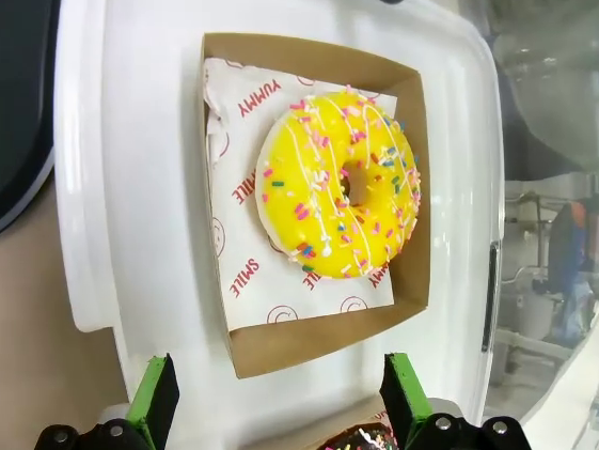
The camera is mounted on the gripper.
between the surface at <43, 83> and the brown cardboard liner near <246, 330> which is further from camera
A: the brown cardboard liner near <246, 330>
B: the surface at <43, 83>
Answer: A
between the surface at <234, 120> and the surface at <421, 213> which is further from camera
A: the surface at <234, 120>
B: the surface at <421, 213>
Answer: B
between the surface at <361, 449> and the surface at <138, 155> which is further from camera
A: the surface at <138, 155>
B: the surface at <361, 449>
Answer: B
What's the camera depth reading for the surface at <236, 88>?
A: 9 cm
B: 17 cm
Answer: B
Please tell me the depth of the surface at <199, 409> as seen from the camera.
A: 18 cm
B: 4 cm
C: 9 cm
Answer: A
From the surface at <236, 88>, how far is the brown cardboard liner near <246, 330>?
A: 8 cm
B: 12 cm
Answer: B
